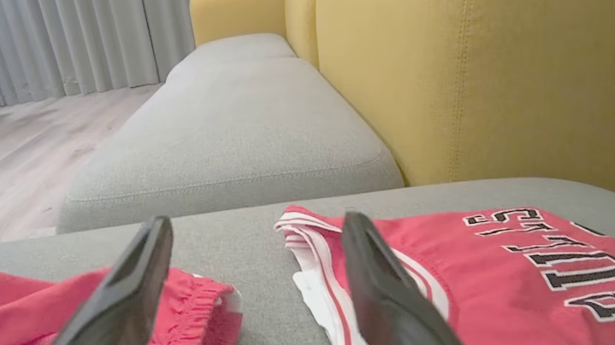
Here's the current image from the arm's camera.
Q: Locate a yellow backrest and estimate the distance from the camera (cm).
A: (x=499, y=23), 52.3 cm
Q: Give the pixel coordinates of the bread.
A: I can't spot any bread.
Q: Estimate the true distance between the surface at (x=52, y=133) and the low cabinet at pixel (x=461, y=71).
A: I don't see the low cabinet anywhere in the frame.
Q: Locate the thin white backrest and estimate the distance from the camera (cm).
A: The camera can't see the thin white backrest from here.
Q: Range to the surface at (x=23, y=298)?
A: 23.3 cm
